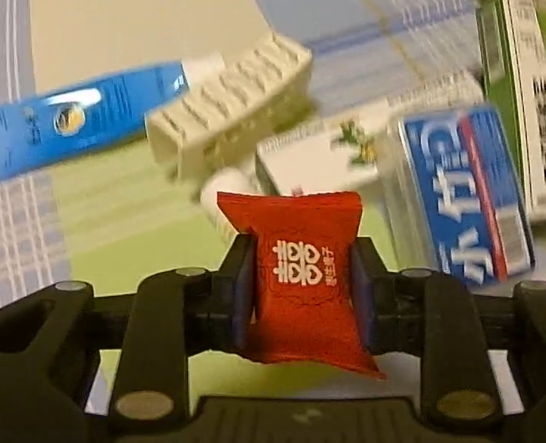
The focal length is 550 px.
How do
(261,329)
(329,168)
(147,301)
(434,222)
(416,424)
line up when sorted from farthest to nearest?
(329,168)
(434,222)
(261,329)
(147,301)
(416,424)

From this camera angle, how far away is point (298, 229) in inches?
6.18

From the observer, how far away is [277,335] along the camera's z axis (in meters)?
0.14

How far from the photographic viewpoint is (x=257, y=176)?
26.9 cm

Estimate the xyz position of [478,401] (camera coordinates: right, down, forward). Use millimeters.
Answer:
(26, 24, 66)

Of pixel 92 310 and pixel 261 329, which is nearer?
pixel 92 310

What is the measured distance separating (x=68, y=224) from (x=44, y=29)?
14.2cm

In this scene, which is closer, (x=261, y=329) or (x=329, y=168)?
(x=261, y=329)

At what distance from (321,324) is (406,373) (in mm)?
110

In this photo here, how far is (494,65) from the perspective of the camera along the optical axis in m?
0.25

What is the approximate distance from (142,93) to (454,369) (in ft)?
0.80

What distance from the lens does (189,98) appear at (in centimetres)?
24.6

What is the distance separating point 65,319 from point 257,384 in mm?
154

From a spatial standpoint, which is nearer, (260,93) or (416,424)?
(416,424)

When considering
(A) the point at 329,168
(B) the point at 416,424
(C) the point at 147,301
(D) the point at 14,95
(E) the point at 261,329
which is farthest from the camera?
(D) the point at 14,95

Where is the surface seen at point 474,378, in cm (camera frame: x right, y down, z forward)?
(2.7, 2.3, 7.0)

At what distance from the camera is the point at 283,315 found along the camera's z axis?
14.2 cm

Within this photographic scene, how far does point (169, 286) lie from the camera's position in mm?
106

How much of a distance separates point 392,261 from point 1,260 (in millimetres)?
190

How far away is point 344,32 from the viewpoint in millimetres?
325

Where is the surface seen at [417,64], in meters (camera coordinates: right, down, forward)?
(0.088, -0.094, 0.317)

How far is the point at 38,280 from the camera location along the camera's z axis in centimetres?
24.8

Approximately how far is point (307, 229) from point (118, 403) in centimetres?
9.7
